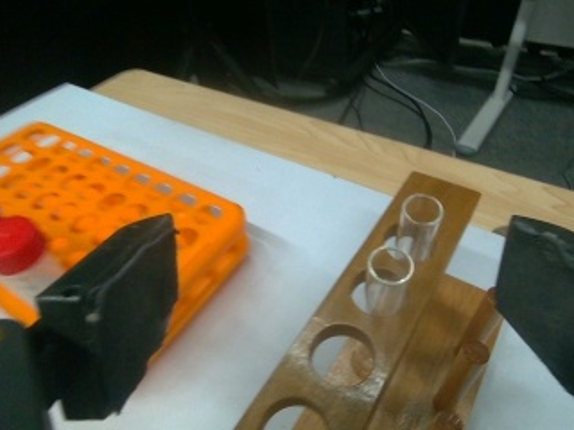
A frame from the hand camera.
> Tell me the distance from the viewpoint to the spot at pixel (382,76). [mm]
1744 millimeters
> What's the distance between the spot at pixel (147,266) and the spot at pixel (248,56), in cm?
154.8 centimeters
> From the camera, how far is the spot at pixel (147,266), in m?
0.075 meters
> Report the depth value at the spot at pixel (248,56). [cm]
149.0 centimeters
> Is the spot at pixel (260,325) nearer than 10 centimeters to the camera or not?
No
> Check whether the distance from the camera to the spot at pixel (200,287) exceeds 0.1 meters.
Yes
